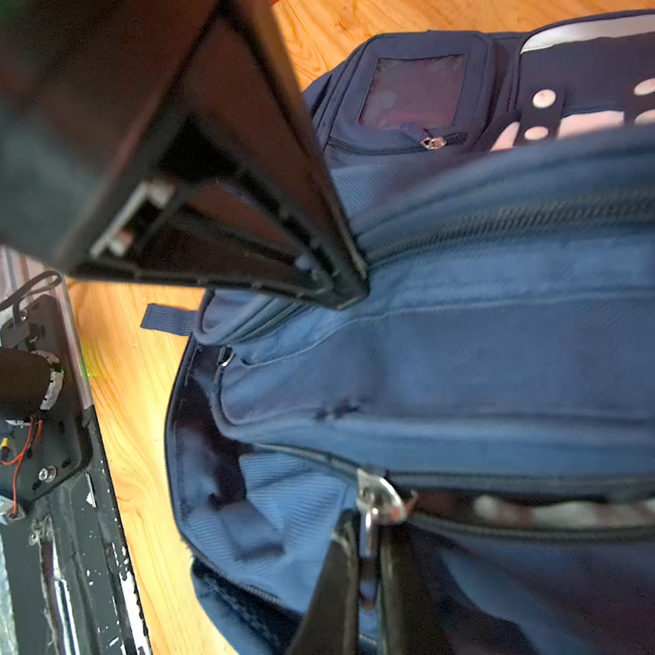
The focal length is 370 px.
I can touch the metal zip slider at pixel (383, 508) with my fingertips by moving 0.004 m right, 0.014 m up and 0.006 m back.
